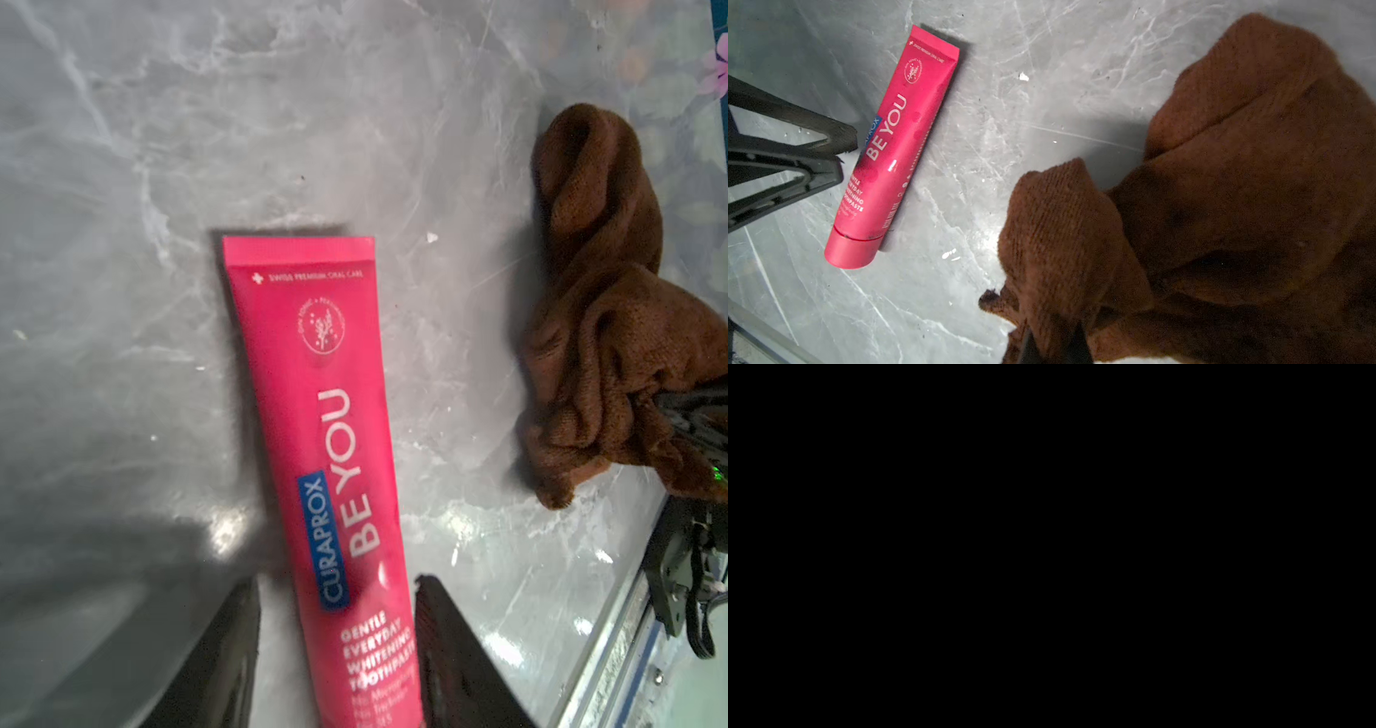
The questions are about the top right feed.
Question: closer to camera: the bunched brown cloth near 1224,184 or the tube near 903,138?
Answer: the bunched brown cloth

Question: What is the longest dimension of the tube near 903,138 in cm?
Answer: about 15.2 cm

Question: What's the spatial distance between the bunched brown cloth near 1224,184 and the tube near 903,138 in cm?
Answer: about 16.3 cm

